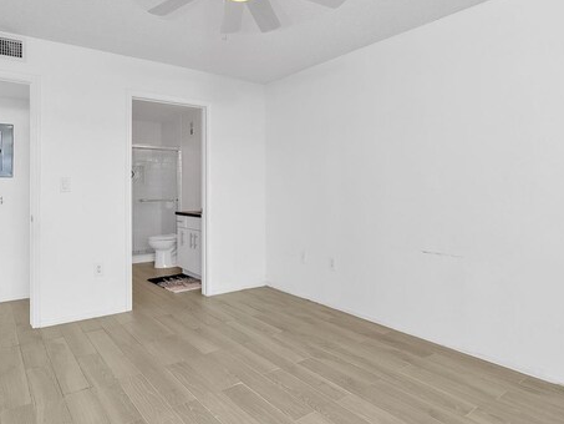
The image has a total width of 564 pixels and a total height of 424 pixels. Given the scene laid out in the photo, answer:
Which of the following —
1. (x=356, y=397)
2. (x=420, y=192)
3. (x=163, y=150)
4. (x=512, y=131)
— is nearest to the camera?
(x=356, y=397)

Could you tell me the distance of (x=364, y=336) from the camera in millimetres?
3017

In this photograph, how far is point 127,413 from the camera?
1.85m

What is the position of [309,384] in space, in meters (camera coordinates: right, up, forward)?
(0.15, -1.00, 2.24)

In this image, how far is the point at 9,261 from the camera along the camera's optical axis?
354 cm

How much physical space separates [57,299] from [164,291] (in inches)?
50.0

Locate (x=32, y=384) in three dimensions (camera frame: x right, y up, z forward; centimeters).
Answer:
(-145, -101, 206)

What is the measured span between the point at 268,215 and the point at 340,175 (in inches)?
45.5

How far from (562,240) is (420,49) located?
162cm

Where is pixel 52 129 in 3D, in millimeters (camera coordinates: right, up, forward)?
(-1914, 692, 2908)

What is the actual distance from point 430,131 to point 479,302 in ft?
4.11

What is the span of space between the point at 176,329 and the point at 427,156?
7.83 feet

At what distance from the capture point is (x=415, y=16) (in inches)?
109

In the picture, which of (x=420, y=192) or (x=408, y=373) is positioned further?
(x=420, y=192)

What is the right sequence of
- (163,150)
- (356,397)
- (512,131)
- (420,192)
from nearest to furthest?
(356,397)
(512,131)
(420,192)
(163,150)

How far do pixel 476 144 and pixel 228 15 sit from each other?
1859mm

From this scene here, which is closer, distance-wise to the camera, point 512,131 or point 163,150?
point 512,131

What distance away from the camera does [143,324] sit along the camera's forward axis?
10.0ft

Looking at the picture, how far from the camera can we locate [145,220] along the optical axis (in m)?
5.99

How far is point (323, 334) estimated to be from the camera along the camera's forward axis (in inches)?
119

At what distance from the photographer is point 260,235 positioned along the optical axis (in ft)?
14.5

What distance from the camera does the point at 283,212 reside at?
13.8 feet

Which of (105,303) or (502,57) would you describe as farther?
(105,303)
